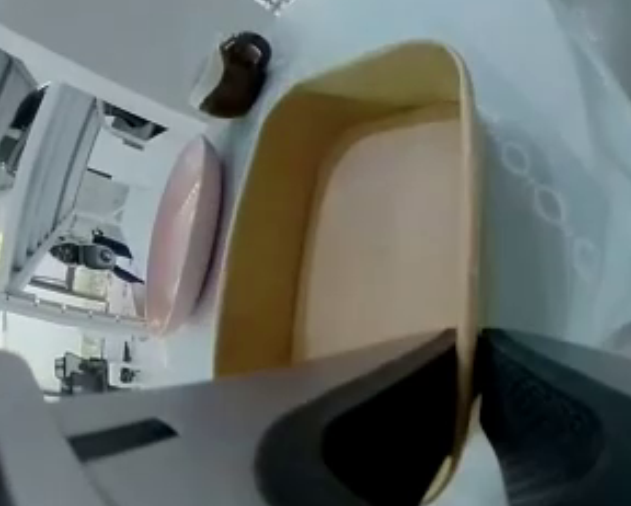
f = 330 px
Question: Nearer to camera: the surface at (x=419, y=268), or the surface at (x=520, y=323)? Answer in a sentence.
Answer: The nearer to the camera, of the surface at (x=419, y=268) and the surface at (x=520, y=323), is the surface at (x=520, y=323).

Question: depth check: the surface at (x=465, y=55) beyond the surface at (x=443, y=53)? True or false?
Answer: True

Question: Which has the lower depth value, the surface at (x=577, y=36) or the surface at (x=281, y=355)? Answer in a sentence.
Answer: In the depth comparison of the surface at (x=577, y=36) and the surface at (x=281, y=355), the closer one is the surface at (x=577, y=36).

